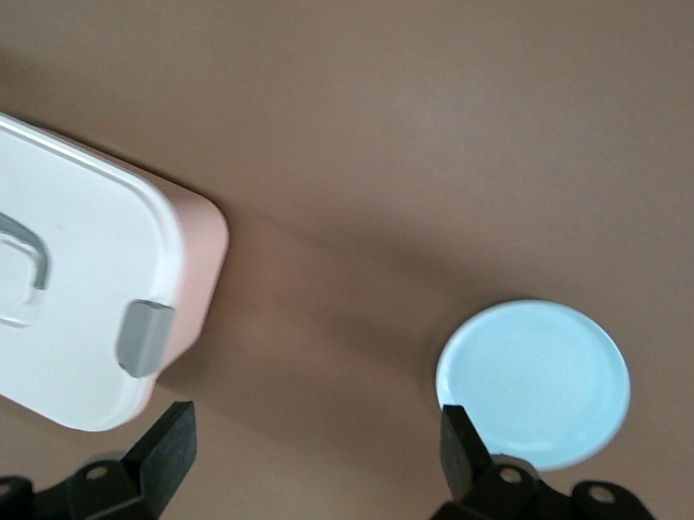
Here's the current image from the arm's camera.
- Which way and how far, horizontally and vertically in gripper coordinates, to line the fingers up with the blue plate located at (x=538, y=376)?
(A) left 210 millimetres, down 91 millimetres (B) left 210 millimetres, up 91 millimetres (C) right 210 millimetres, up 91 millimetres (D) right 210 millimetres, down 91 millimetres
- D
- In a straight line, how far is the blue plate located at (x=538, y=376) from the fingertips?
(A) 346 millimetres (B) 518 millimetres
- A
